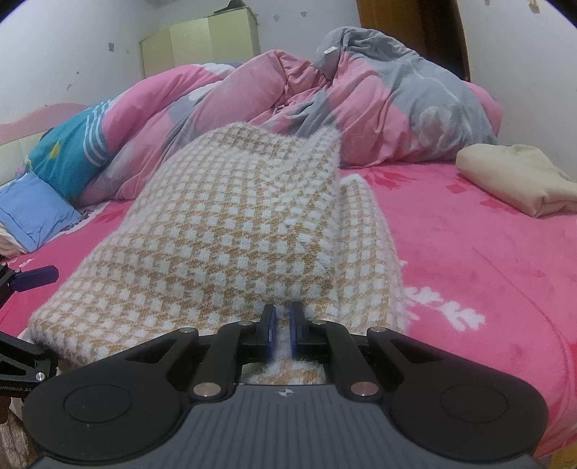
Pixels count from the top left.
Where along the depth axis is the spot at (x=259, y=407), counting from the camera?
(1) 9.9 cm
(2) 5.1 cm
2
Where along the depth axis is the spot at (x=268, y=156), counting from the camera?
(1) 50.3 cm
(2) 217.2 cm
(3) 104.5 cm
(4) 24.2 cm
4
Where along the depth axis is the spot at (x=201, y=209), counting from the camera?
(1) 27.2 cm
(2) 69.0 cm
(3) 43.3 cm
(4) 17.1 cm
4
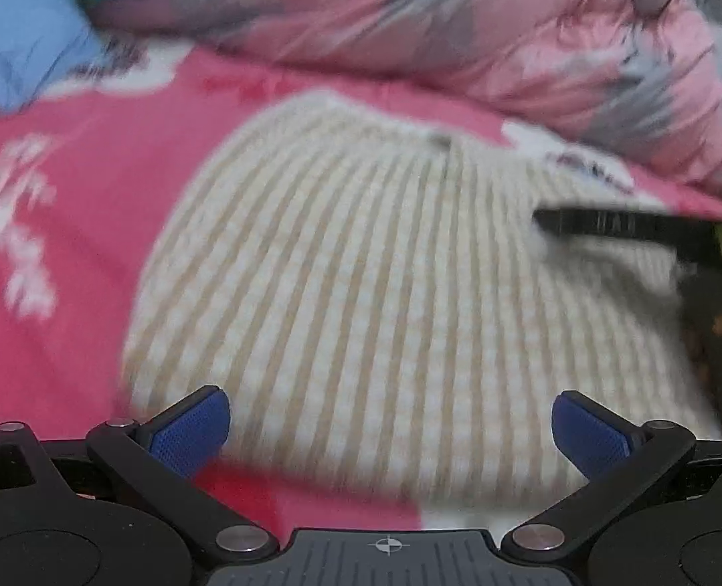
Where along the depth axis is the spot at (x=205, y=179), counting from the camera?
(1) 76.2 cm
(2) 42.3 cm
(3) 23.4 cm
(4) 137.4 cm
3
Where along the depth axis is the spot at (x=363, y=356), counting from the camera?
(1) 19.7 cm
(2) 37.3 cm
1
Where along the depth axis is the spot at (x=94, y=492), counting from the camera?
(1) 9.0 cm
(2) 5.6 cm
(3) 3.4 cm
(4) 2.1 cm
1
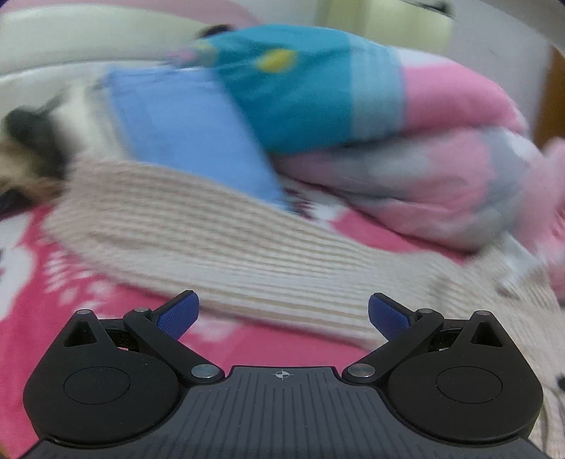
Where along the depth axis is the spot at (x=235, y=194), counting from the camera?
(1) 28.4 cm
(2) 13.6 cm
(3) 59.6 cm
1
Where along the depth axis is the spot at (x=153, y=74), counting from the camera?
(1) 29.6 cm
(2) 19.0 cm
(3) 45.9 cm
1
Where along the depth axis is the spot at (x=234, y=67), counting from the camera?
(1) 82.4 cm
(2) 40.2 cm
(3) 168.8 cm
2
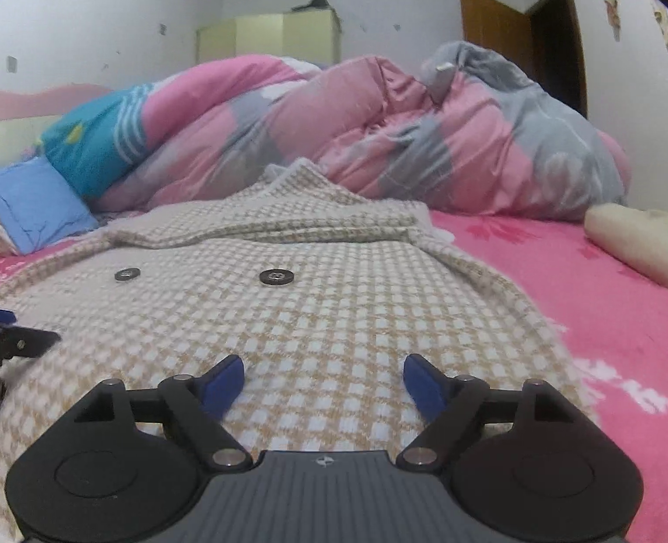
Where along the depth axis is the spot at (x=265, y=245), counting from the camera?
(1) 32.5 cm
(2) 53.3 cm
1
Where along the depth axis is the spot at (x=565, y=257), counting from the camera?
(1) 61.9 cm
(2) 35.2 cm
2
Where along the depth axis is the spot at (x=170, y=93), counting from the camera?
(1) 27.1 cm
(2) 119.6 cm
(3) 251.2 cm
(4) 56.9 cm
4
